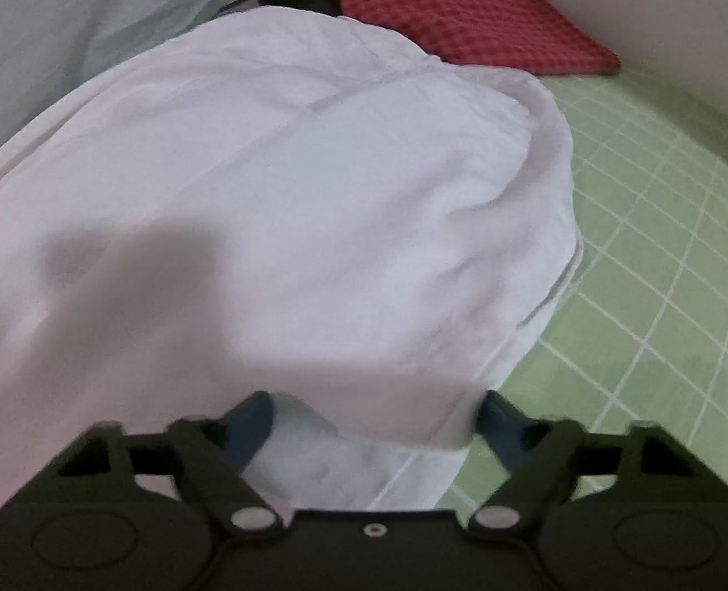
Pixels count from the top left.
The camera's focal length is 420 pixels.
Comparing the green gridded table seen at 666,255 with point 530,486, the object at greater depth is the green gridded table seen at 666,255.
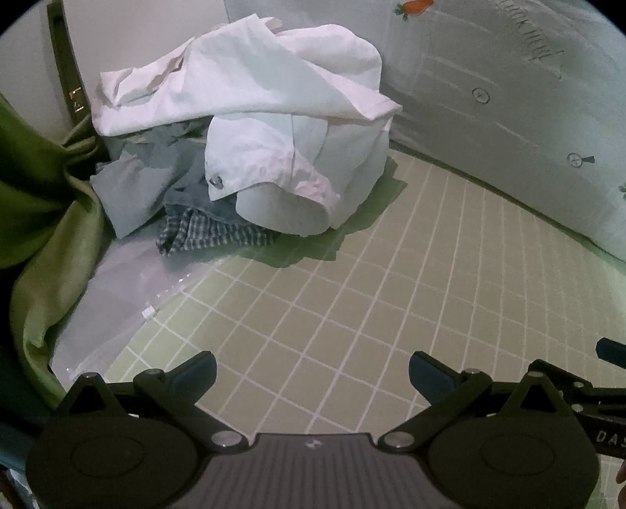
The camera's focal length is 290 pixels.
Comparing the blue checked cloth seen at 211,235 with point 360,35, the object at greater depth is point 360,35.
